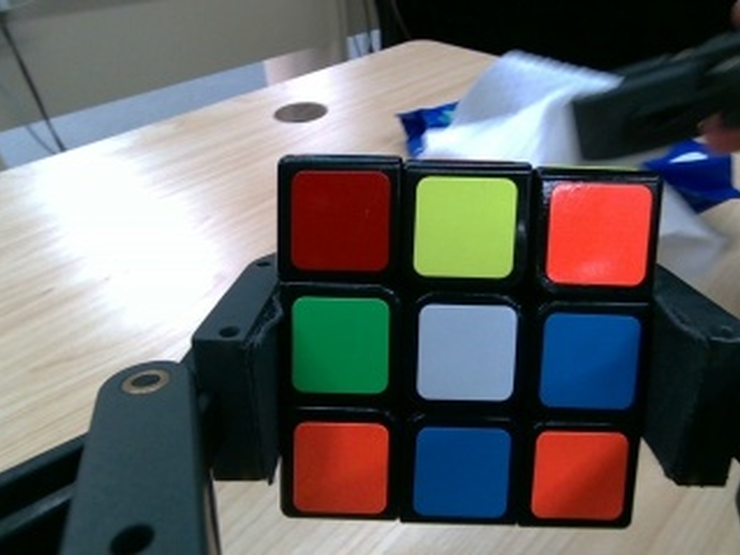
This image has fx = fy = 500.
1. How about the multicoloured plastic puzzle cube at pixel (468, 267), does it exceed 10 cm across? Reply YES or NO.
NO
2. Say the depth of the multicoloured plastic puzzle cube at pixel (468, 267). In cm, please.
about 8.0 cm
